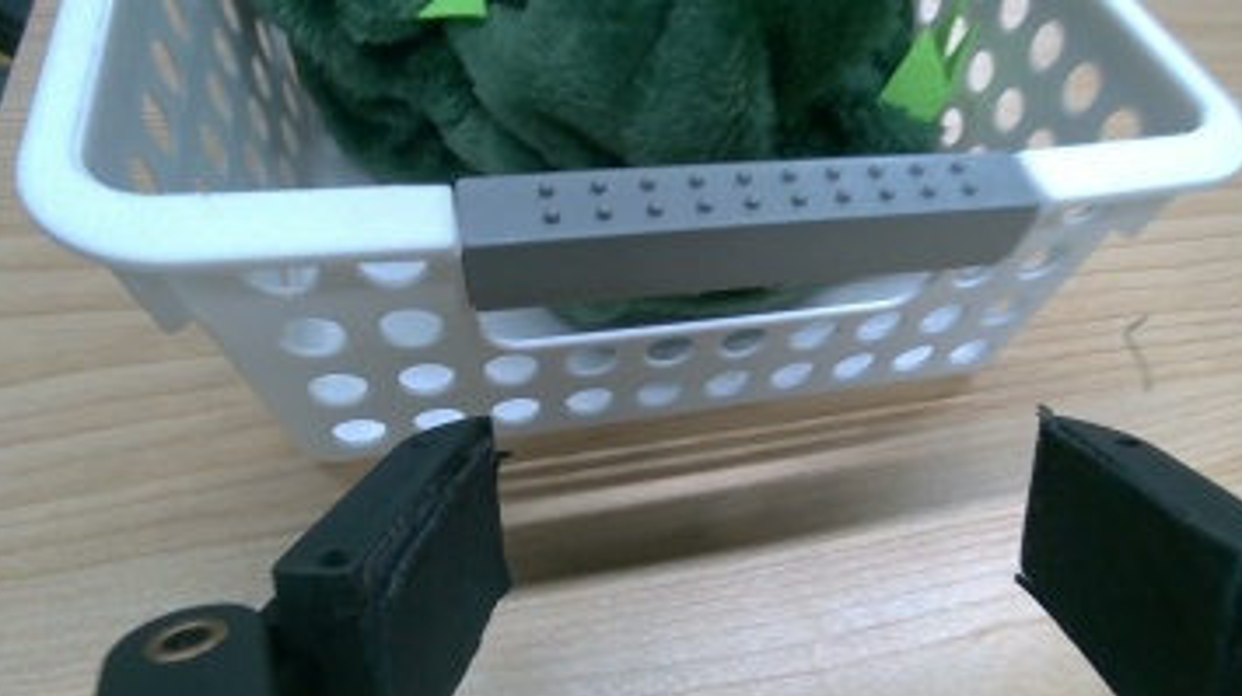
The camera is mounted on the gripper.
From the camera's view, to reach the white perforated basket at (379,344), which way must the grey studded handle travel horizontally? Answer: left
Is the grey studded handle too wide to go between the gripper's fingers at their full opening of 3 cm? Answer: No
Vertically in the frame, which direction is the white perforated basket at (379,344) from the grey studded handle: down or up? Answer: down
